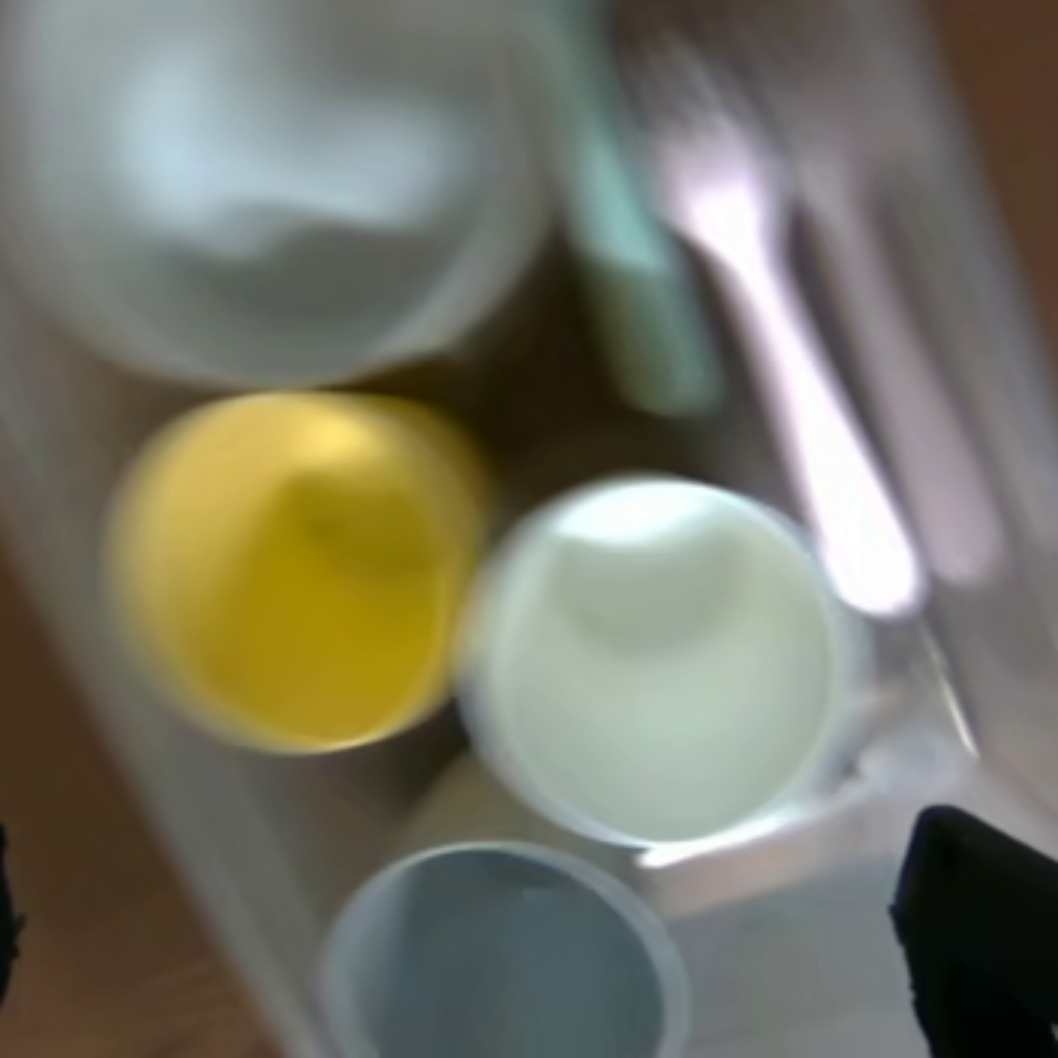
Would a 5.1 cm slot accommodate the yellow cup near (x=296, y=530) widthwise? (yes/no)
no

depth from camera for the yellow cup near (x=296, y=530)
Roughly is fine.
27 cm

What's the depth of the white fork near (x=716, y=160) in this frame? Roughly is fine.
26 cm

The yellow cup near (x=296, y=530) and the white fork near (x=716, y=160): distance? Roughly is fine.
15 cm

